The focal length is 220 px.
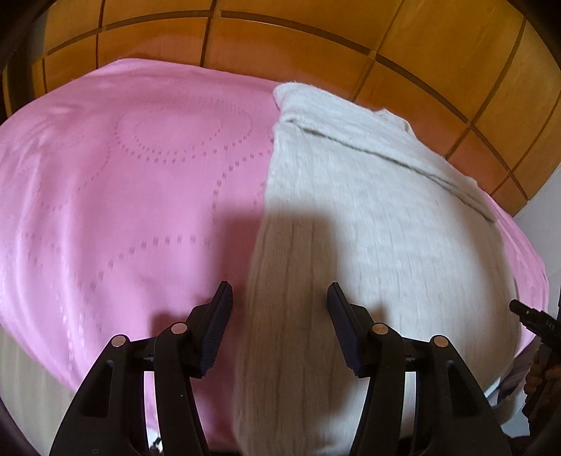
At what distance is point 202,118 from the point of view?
0.201 meters

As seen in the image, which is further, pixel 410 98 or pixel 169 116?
pixel 410 98

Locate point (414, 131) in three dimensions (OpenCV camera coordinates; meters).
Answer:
(0.378, -0.285, 0.464)

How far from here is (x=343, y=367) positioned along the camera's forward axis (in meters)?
0.098

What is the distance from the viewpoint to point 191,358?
6.1cm

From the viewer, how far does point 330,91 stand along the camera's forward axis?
42.3 cm

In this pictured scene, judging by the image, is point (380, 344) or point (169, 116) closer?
point (380, 344)

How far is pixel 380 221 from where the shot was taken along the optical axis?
0.165 meters

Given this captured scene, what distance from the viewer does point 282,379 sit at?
89 millimetres

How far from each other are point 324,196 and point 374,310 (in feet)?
0.301

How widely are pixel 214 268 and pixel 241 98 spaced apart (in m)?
0.261

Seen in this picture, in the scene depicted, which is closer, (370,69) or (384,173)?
(384,173)

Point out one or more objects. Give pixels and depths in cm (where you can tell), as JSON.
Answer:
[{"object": "pink sheet", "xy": [123, 196], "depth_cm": 12.2}, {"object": "cream knitted sweater", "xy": [368, 218], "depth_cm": 16.3}, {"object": "wooden panelled headboard", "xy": [281, 42]}, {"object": "white wall", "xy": [547, 196]}]

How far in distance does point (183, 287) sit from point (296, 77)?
0.500 m

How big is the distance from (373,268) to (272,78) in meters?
0.477

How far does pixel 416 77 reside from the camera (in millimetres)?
343

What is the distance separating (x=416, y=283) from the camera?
0.459 ft

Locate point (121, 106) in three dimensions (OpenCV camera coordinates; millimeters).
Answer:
(-204, -162, 183)
